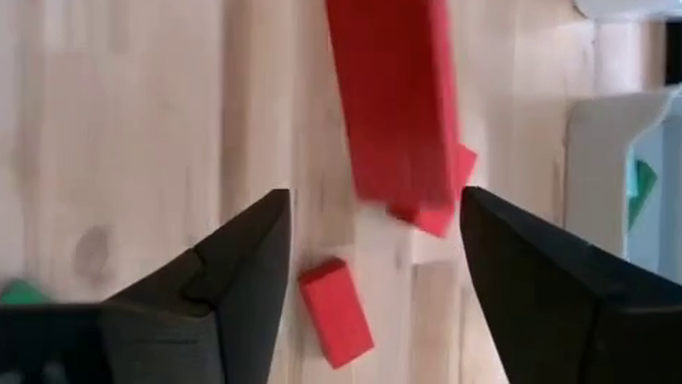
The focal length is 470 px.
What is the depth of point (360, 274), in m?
0.309
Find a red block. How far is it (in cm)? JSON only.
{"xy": [325, 282], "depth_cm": 28.2}
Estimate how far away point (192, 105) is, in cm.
26.2
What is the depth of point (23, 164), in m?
0.228
